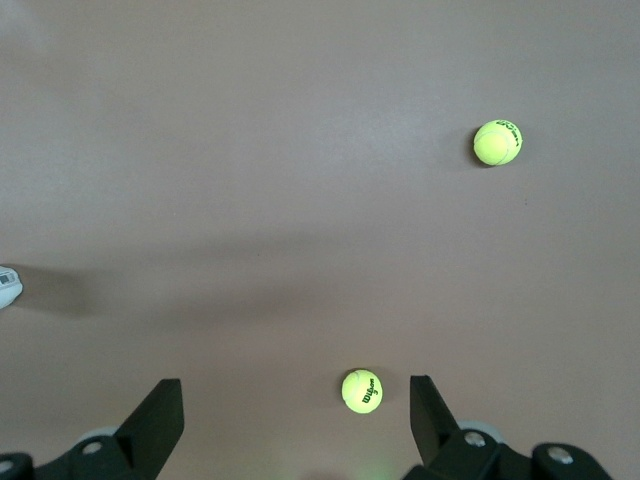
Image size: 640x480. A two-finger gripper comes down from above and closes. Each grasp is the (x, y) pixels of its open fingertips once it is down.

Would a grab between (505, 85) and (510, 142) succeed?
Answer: No

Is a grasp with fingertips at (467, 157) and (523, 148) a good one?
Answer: Yes

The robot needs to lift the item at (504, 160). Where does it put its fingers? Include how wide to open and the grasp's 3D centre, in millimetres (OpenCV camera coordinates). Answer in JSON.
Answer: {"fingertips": [[490, 115], [498, 171]], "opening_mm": 86, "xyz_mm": [265, -151, 593]}

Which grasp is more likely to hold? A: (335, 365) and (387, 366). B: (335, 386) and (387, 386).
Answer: B

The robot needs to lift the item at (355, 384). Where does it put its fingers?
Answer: [[336, 391], [386, 384]]

